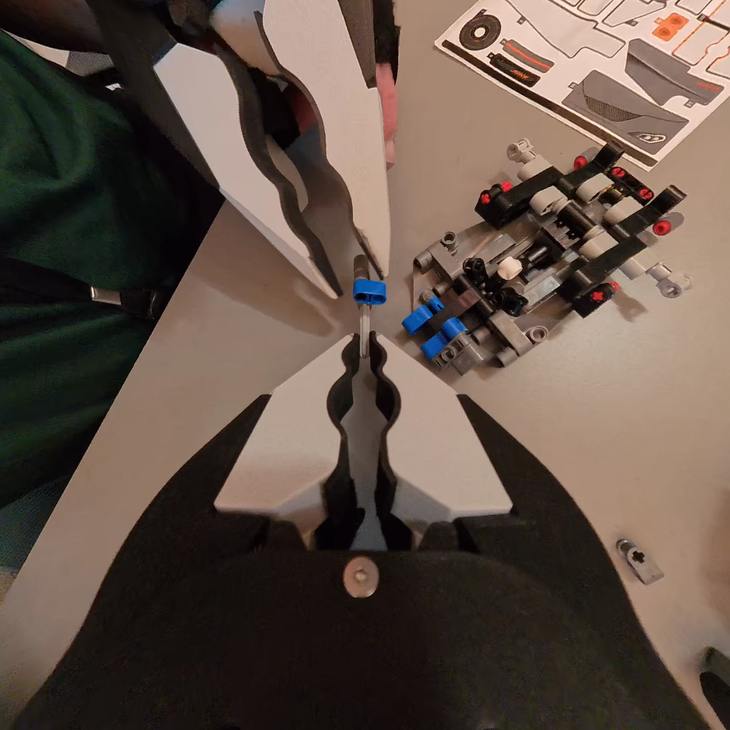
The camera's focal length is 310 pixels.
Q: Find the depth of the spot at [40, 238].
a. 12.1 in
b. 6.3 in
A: b
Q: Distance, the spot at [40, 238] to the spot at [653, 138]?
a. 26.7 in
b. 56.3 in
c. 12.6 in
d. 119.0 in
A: c
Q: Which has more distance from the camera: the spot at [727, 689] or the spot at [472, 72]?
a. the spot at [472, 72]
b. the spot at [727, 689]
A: a
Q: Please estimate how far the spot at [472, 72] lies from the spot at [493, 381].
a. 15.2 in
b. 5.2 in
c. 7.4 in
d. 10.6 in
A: c
